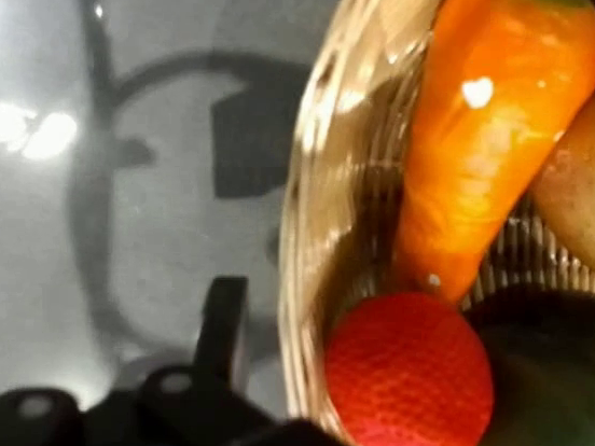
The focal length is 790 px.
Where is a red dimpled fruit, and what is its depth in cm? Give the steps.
Location: (411, 377)
Edges: (326, 381), (493, 381)
Size in the image = 493 - 326 = 167 px
Real size ~ 4.2 cm
Depth = focal length * real size / size in the image = 790 * 4.2 / 167 = 19.9 cm
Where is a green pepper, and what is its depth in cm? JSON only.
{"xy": [578, 390], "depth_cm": 20.2}
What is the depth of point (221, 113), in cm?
22.8
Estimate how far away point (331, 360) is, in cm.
20.1
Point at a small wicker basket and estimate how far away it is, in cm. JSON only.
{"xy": [302, 196], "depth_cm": 17.6}
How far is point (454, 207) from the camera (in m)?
0.202
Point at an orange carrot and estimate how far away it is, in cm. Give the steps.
Location: (490, 109)
Edges: (414, 111), (546, 159)
Size in the image = sqrt((546 - 414)**2 + (159 - 111)**2) = 140 px
Real size ~ 3.5 cm
Depth = focal length * real size / size in the image = 790 * 3.5 / 140 = 19.8 cm
